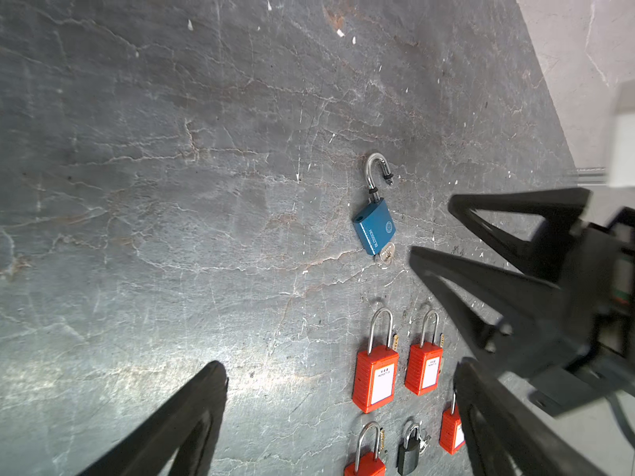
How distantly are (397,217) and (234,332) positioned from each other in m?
0.18

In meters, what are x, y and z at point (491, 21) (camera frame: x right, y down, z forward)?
(0.233, -0.270, 0.323)

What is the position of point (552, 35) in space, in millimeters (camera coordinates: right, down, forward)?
(397, -319, 399)

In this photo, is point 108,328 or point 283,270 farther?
point 283,270

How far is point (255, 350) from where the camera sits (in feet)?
0.65

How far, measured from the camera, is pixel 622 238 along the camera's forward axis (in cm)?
13.0

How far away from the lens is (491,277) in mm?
129

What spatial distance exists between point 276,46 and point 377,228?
0.488 ft

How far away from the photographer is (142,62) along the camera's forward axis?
0.14m

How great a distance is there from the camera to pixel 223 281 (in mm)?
179

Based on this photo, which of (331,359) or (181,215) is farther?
(331,359)

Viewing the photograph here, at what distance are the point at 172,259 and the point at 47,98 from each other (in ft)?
0.28

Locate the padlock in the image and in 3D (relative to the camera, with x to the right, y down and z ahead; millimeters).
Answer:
(373,228), at (50, -8, 231)

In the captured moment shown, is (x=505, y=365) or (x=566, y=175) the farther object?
(x=566, y=175)

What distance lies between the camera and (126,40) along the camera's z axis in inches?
5.40

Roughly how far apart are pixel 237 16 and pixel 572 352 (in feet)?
0.78

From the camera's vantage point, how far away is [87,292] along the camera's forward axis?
14.4 cm

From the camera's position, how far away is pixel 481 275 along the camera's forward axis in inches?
5.20
